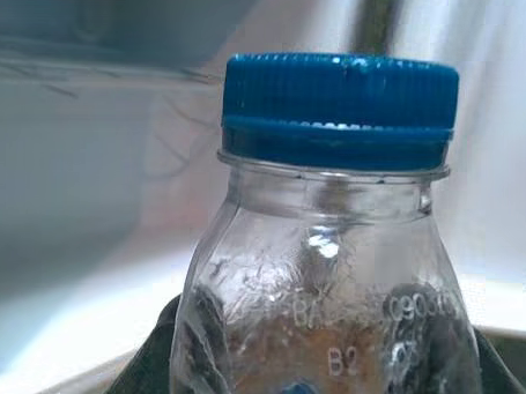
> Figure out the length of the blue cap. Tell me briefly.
My estimate is 33mm.
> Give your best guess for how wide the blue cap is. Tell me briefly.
Best guess: 15mm.
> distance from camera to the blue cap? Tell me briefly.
Its depth is about 61mm.
